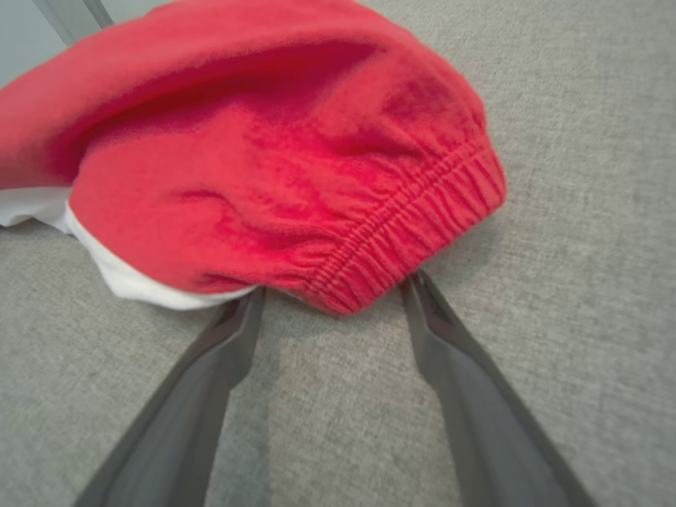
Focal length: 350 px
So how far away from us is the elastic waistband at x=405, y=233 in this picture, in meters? Around 0.08 m.
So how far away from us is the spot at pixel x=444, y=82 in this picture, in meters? Around 0.08 m.
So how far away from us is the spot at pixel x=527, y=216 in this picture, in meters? Around 0.10 m.
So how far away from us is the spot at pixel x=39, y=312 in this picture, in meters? Around 0.13 m.
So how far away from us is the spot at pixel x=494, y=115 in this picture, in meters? Around 0.13 m.
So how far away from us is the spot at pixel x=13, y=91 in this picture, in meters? Around 0.13 m.
